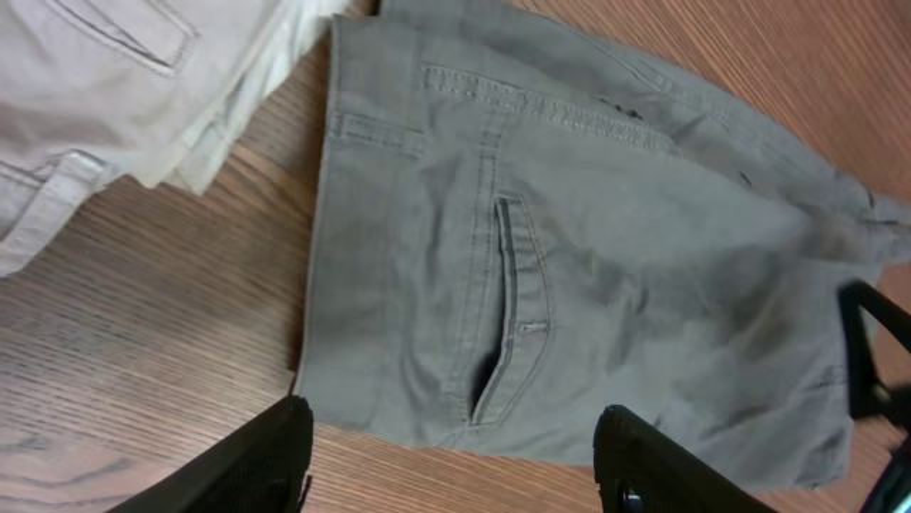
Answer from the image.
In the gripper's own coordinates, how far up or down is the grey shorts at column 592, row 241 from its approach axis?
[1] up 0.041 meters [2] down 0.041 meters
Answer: 2
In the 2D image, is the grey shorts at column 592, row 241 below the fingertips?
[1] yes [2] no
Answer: 2
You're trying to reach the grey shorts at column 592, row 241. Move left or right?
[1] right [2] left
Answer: 1
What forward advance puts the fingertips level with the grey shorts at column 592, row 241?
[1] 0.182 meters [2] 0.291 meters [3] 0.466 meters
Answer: 1
